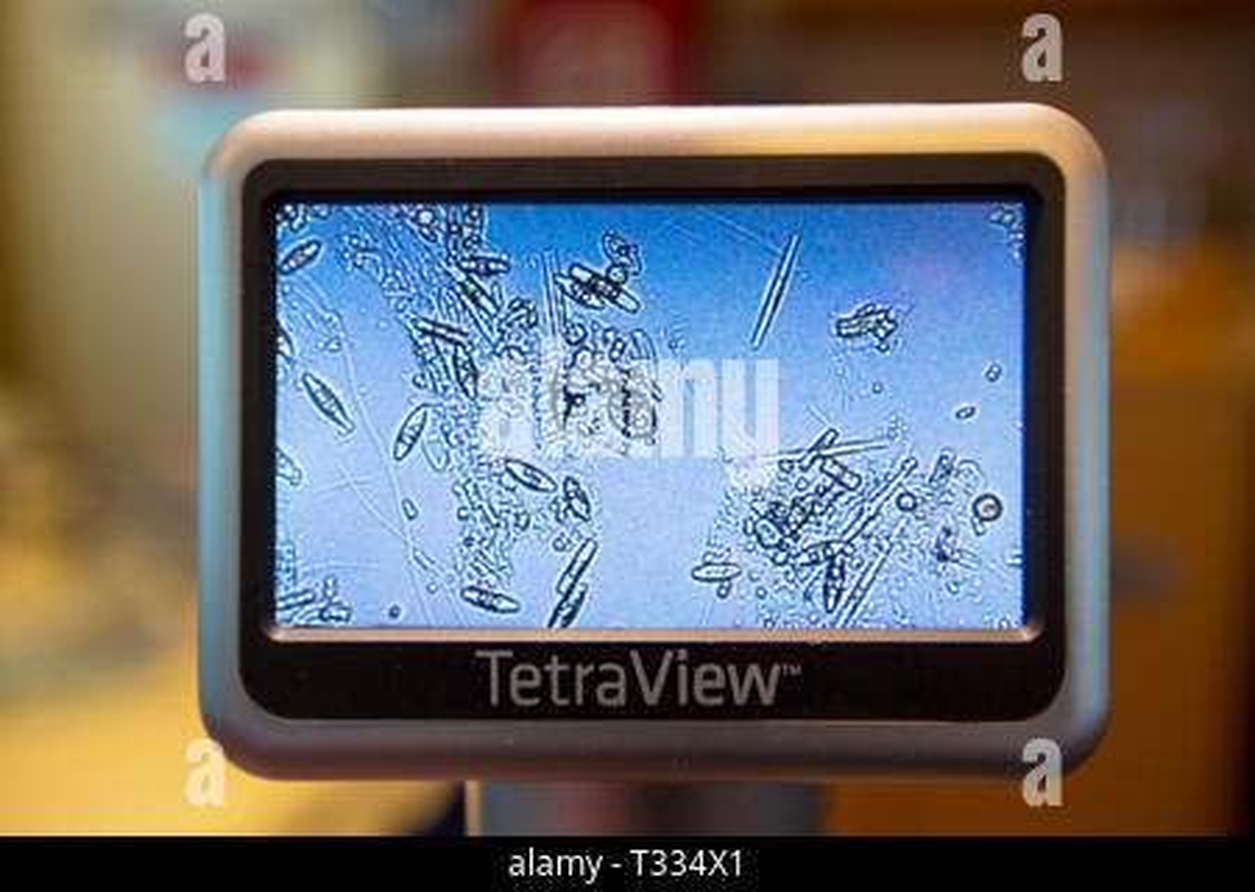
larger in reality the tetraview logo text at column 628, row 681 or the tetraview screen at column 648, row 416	the tetraview screen
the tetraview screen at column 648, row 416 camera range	27 centimeters
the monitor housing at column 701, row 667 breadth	11 centimeters
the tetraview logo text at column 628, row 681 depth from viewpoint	27 centimeters
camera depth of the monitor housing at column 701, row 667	27 centimeters
